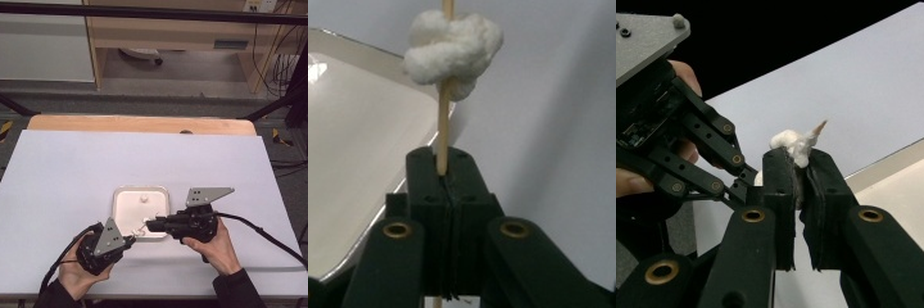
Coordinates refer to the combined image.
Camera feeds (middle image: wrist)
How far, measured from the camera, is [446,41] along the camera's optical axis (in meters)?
0.090

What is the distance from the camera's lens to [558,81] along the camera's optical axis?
0.234 m

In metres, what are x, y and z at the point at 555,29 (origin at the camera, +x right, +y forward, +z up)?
(0.065, 0.262, 0.090)

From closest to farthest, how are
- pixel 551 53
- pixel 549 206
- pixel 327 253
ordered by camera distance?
pixel 327 253 → pixel 549 206 → pixel 551 53

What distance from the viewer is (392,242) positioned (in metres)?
0.067

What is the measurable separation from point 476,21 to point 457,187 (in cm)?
4.3

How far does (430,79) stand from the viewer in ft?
0.298

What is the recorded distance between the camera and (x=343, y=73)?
234mm

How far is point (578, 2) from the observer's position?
0.916ft

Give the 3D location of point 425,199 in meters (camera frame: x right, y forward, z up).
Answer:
(-0.009, 0.081, -0.011)

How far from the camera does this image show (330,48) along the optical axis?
0.239 m

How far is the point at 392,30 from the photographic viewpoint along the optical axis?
10.42 inches

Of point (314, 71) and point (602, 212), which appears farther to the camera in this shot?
point (314, 71)

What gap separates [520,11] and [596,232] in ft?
0.580

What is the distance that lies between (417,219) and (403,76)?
163 millimetres

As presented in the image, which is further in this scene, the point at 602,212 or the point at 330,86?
the point at 330,86

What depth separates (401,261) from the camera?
2.42 inches

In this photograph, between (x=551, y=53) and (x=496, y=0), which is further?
(x=496, y=0)

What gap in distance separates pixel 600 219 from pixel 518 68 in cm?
11.1

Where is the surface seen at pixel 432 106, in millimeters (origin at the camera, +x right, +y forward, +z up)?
(-20, 218, 30)

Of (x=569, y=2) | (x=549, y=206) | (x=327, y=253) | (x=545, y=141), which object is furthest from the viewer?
(x=569, y=2)

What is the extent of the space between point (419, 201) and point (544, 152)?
0.136 metres

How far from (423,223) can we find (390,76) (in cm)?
17.0
